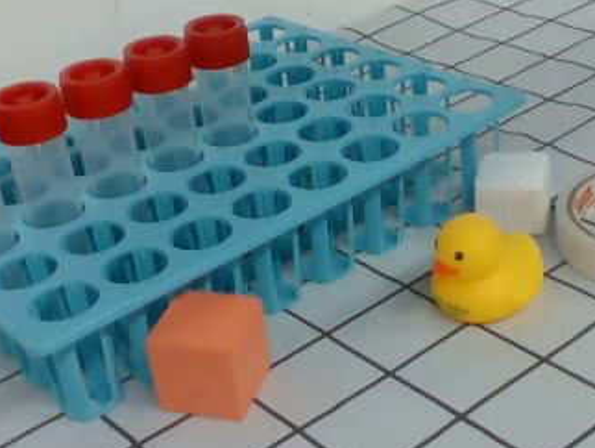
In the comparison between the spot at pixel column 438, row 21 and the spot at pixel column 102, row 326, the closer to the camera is the spot at pixel column 102, row 326.
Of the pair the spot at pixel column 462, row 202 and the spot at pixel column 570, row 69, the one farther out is the spot at pixel column 570, row 69.
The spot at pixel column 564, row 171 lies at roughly 58.7 centimeters from the camera.
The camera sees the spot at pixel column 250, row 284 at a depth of 49.8 centimeters.
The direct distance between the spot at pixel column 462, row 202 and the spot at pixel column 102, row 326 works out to 20.7 centimeters.
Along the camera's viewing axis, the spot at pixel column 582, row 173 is 58.4 centimeters out.
